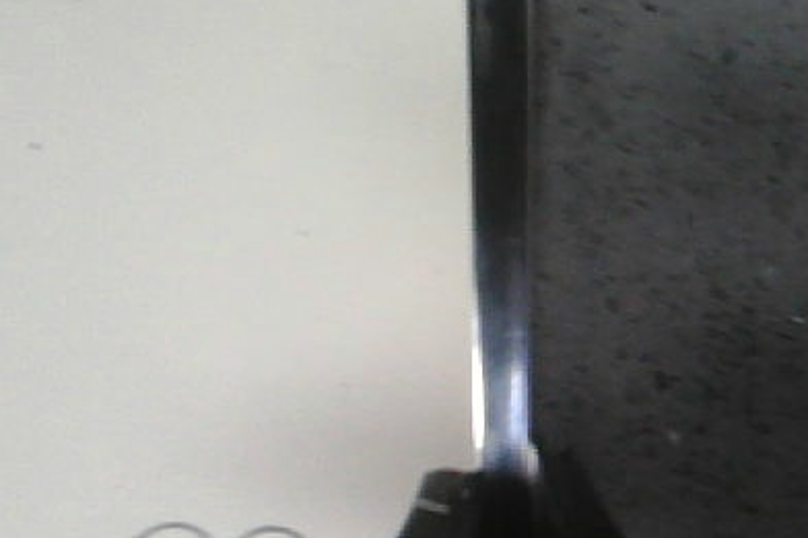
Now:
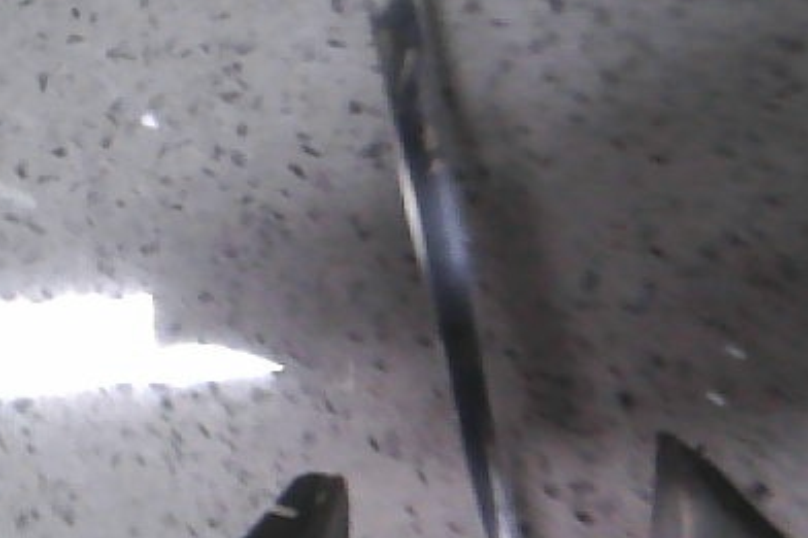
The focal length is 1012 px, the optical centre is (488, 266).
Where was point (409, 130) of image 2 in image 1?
out of view
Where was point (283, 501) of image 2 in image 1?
on the gripper
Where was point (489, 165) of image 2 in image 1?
out of view
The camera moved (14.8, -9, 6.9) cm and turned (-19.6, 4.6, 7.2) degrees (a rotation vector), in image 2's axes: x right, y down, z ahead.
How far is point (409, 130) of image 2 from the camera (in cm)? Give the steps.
In image 1: out of view, so can't triangulate
Depth ≈ 15.6 cm
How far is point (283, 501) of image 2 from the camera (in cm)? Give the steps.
In image 1: it moves with the camera, so can't triangulate
Depth ≈ 10.4 cm
